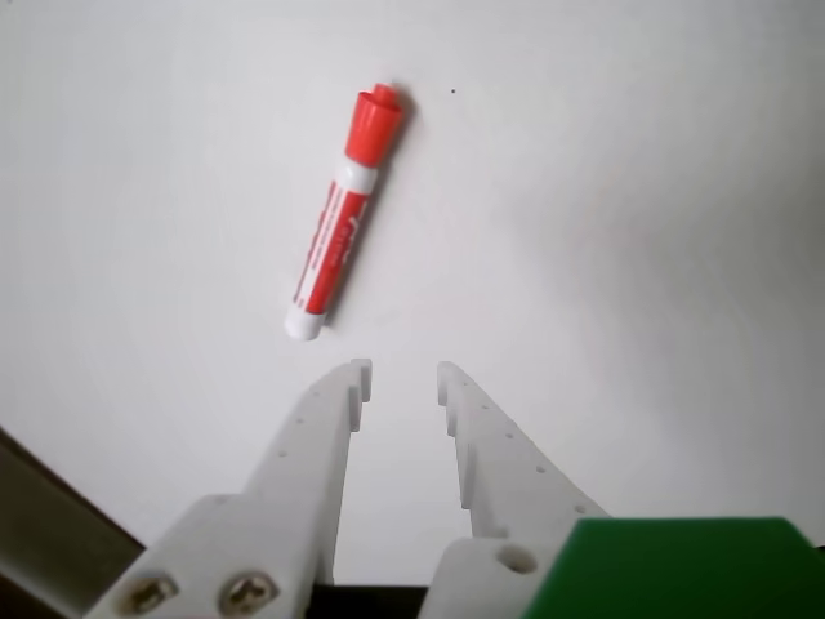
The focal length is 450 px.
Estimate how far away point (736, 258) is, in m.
0.181
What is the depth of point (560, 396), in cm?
23.0
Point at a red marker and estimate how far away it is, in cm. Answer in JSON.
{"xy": [377, 116], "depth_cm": 16.6}
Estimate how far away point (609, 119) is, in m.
0.166
